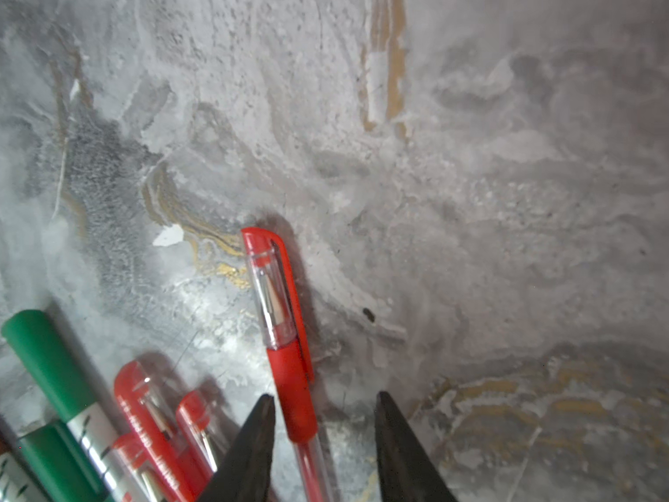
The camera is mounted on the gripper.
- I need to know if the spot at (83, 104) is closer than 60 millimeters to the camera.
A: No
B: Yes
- A
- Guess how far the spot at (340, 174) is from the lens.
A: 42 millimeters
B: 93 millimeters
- B
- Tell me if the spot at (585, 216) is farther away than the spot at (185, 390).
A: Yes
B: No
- B
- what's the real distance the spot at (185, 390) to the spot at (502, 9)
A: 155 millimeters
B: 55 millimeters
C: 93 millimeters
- A
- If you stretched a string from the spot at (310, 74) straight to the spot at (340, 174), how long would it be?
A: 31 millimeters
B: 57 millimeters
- A
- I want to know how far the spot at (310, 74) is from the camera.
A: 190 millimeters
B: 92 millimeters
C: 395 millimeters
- B
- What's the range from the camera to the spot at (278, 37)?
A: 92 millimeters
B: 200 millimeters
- A
